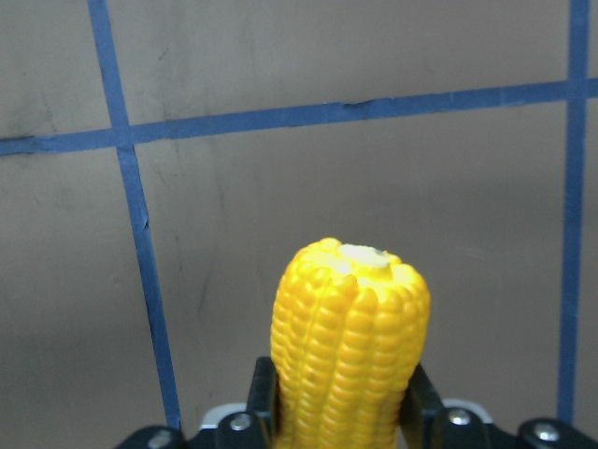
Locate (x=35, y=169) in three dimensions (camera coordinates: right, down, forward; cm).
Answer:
(-15.1, -3.1, 24.4)

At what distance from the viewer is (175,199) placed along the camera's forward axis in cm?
24.2

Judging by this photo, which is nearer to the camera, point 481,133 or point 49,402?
point 481,133

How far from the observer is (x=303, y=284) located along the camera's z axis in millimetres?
128

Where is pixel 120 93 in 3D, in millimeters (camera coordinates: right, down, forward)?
(-98, -70, 232)

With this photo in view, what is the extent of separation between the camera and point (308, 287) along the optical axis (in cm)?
12.6

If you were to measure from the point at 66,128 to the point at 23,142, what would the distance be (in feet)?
0.089

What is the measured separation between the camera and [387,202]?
23.5 cm

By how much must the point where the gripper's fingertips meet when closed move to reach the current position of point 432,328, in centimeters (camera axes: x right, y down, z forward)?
(6.2, 0.2, 8.8)

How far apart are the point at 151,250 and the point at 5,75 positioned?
0.123 metres

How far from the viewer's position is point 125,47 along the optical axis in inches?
8.94

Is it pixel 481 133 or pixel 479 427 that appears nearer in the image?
pixel 479 427

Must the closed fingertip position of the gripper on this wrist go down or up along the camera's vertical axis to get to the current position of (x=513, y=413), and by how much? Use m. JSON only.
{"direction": "down", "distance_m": 0.055}

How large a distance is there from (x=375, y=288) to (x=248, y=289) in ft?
0.461

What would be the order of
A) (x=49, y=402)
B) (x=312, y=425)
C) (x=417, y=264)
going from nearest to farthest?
(x=312, y=425) < (x=417, y=264) < (x=49, y=402)

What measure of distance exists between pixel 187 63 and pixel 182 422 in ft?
0.702

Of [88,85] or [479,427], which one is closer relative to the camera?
[479,427]

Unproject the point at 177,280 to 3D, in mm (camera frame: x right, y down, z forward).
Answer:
(-73, 33, 252)

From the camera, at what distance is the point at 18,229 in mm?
252

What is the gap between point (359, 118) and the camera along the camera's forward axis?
227 millimetres

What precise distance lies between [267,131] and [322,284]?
13.0cm

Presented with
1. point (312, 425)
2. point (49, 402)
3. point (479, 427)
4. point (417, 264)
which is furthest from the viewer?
point (49, 402)

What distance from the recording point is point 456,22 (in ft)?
0.705

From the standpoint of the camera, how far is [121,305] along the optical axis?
0.257m

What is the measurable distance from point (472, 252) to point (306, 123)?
115 millimetres

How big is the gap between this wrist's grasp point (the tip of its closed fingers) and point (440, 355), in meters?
0.116

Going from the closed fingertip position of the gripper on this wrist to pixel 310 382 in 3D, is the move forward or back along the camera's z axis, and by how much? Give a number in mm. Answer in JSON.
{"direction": "back", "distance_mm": 33}
